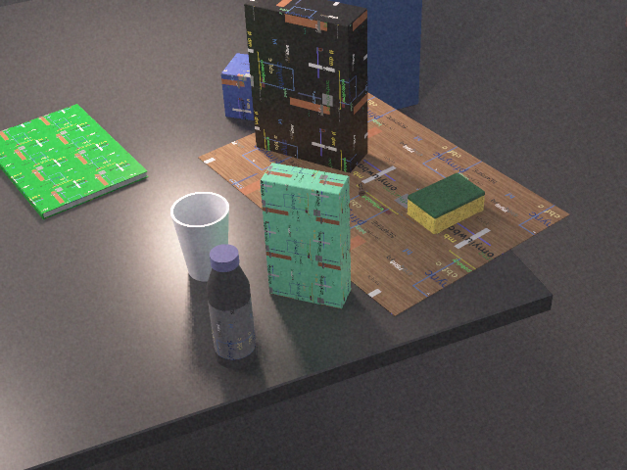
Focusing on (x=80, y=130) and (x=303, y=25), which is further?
(x=80, y=130)

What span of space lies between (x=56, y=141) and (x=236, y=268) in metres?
0.548

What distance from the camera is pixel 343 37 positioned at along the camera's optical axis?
1241mm

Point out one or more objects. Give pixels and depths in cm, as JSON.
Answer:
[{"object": "sponge", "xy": [446, 203], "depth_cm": 125.5}, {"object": "box", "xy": [310, 79], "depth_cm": 130.7}]

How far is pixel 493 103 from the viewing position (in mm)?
2811

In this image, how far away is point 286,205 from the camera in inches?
42.69

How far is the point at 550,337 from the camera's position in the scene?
2071mm

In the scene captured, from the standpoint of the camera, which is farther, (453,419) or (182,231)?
(453,419)

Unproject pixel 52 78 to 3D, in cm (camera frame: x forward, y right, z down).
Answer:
(161.1, -42.9, -25.7)

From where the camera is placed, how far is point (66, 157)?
141.0 centimetres

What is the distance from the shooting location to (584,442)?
185.2 centimetres

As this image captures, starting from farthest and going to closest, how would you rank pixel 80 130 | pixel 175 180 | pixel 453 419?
pixel 453 419, pixel 80 130, pixel 175 180

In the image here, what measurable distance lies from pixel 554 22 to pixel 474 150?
31.85 inches

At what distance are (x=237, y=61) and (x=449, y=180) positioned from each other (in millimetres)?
395

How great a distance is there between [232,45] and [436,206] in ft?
1.951

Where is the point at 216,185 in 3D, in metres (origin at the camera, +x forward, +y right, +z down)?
(1.360, -0.135, -0.069)

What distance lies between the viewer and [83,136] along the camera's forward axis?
145.1cm

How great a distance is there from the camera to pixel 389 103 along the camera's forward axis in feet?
9.099
